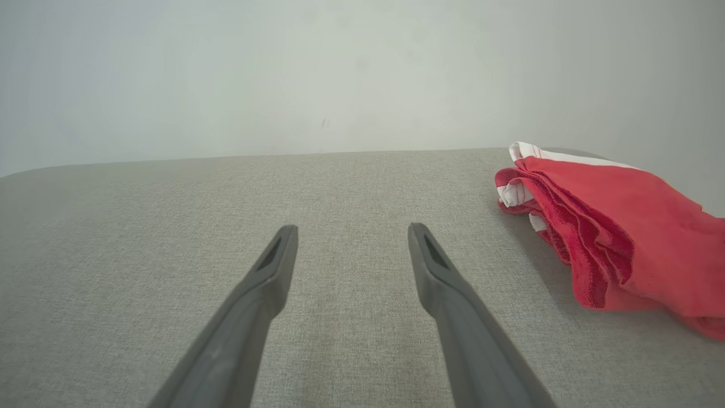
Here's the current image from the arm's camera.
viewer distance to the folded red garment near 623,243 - 145 mm
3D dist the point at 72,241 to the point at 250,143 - 365 mm
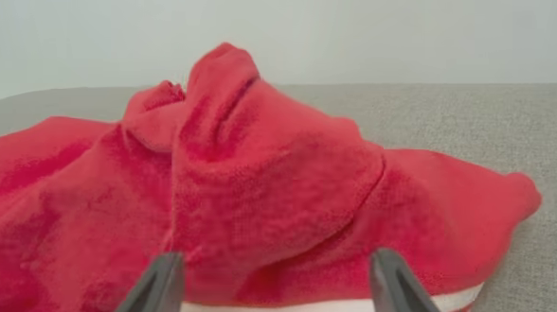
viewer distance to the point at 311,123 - 136 mm
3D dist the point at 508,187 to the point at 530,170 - 58 mm
